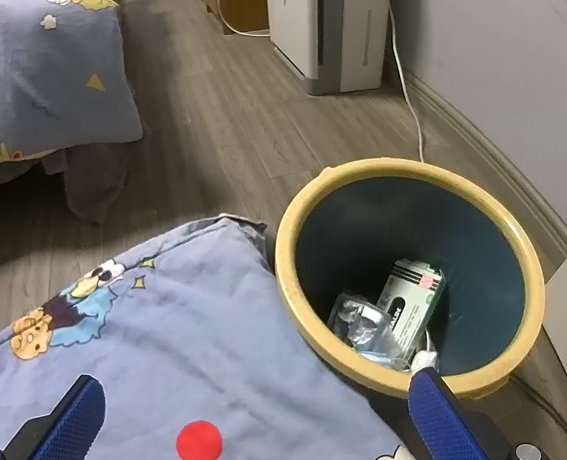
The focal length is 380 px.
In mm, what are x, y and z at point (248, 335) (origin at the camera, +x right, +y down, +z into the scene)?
(-28, 86, 299)

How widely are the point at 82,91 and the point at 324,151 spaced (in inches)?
20.86

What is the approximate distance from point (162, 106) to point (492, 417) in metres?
1.084

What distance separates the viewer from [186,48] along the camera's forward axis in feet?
4.413

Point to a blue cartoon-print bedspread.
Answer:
[147,357]

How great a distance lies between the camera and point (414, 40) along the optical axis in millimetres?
916

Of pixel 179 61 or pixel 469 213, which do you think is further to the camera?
pixel 179 61

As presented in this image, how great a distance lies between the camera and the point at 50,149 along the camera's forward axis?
565 mm

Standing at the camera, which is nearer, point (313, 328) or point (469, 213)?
point (313, 328)

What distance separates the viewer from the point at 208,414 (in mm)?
258

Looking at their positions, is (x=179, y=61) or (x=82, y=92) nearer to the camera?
(x=82, y=92)

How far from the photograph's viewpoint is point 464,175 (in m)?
0.806

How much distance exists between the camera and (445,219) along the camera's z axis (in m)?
0.418

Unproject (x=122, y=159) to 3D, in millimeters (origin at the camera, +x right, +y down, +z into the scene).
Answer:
(-352, -163, 776)

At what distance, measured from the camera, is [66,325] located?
30.5 centimetres

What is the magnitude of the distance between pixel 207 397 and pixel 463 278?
33.4 centimetres

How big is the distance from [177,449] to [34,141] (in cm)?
56.2

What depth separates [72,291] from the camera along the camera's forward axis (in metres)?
0.330
